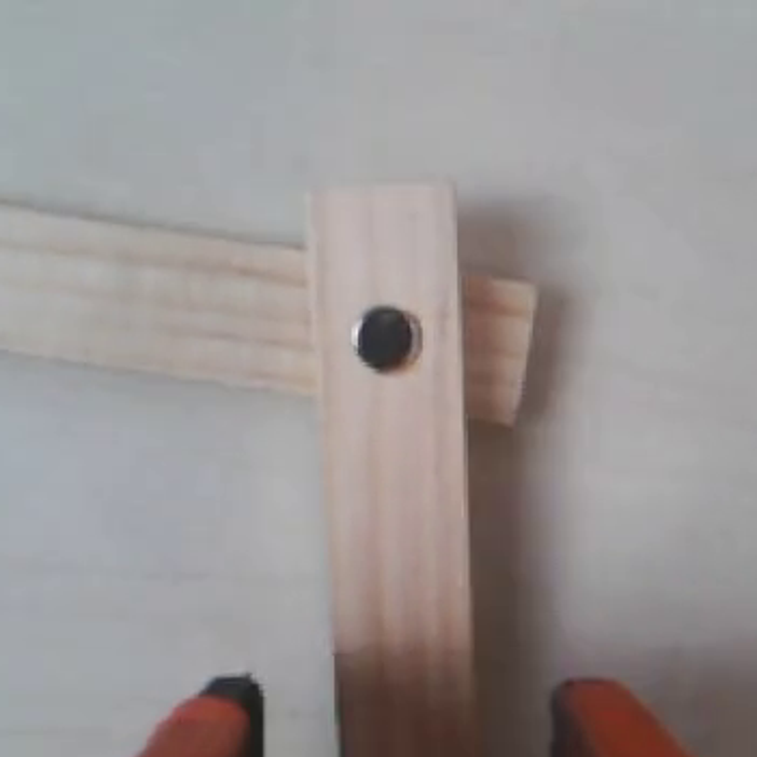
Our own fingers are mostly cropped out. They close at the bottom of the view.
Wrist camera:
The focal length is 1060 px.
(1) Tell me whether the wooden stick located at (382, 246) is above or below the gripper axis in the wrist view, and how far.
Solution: up 2.1 inches
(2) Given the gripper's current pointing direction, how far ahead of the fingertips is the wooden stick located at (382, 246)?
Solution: approximately 0.7 inches
